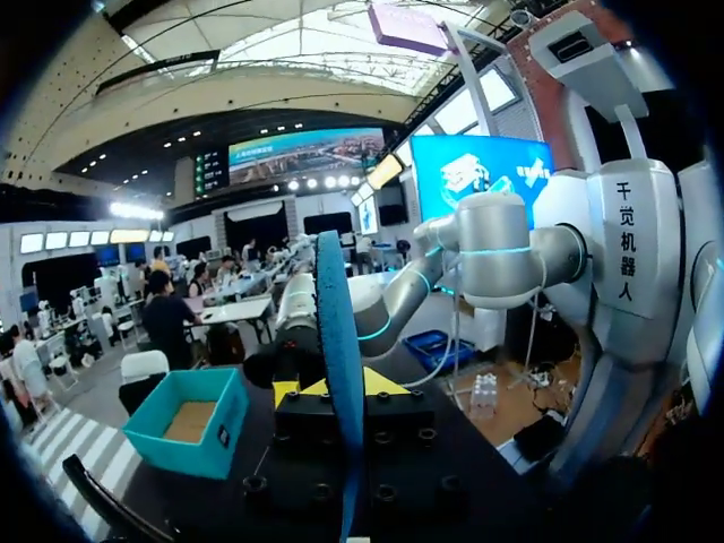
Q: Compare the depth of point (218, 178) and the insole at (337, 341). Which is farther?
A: point (218, 178)
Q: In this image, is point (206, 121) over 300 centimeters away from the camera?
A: yes
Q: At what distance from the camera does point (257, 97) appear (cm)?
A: roughly 376 centimeters
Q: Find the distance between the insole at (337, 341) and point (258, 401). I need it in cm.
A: roughly 84 centimeters
